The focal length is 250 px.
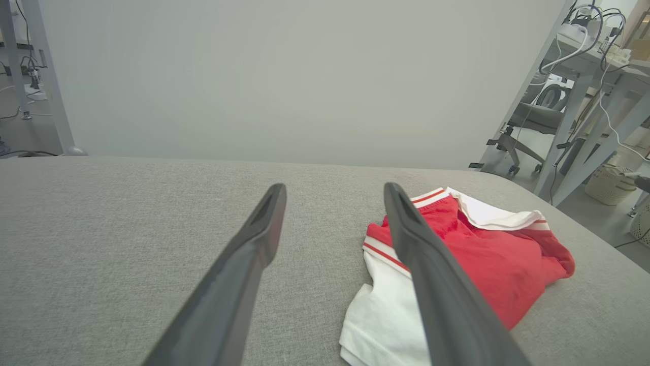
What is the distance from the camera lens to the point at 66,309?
0.17 m

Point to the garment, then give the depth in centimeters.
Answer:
(488, 253), 25.5 centimeters

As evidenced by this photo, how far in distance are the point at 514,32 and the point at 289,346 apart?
874mm

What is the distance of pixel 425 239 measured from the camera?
0.08 metres

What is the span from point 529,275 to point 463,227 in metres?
0.09

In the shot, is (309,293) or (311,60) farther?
(311,60)

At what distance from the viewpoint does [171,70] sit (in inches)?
20.35

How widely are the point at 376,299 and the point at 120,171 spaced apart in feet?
1.19

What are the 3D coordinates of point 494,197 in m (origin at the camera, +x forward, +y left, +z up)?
(0.489, -0.340, -0.046)

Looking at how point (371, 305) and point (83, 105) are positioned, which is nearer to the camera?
point (371, 305)

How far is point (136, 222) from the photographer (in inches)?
9.96

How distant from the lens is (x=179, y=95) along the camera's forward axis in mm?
546

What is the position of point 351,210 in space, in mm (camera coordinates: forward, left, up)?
(345, -38, -49)

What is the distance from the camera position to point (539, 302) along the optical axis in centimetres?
27.4

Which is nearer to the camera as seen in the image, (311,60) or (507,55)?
(311,60)

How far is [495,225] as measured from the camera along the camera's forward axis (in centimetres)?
32.4

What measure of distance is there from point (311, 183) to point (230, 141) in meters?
0.33

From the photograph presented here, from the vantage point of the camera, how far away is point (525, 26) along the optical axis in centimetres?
64.2
